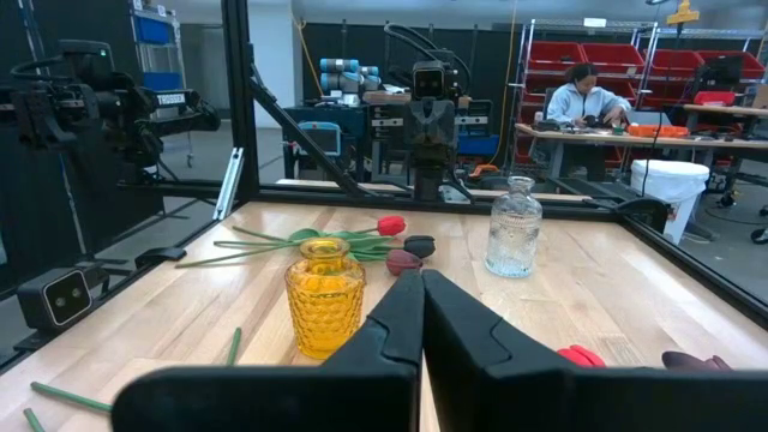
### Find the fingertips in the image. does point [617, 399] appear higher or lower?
lower

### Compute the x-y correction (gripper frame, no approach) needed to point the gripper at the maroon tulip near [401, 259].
0.3 inches to the right, 6.7 inches down

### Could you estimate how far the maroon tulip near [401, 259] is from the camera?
19.7 inches

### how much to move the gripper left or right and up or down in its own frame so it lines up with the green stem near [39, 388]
11.2 inches to the left, 6.9 inches down

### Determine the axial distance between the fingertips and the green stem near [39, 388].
5.5 inches

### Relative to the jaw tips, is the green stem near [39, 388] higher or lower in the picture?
lower

